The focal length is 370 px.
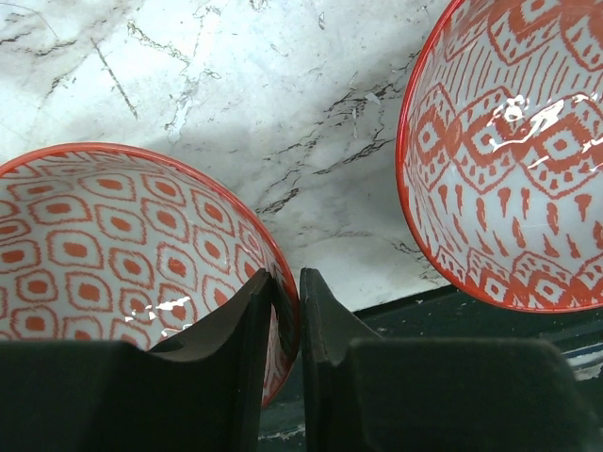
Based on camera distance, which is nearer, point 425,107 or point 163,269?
point 425,107

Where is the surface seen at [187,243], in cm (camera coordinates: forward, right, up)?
(16.9, -5.4, -0.6)

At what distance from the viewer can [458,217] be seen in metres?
0.147

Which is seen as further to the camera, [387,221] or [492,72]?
[387,221]

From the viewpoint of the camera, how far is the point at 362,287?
0.606 feet

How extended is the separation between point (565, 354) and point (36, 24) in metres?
0.294

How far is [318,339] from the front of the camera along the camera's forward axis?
0.079 m

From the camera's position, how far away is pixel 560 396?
0.032 metres

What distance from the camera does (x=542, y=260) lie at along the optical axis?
140 mm

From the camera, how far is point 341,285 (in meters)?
0.184

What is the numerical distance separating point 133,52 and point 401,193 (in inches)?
4.63

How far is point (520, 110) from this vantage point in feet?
0.480

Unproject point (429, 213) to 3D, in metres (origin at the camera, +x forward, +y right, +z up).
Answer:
(0.128, 0.043, 0.006)

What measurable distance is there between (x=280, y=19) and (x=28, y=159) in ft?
0.337

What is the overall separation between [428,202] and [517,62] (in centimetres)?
6.3

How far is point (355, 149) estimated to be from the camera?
0.159 metres

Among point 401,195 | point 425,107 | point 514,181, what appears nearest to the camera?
point 401,195

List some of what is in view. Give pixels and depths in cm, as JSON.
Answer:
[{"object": "red-and-white patterned ceramic bowl", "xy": [104, 221], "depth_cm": 15.9}]
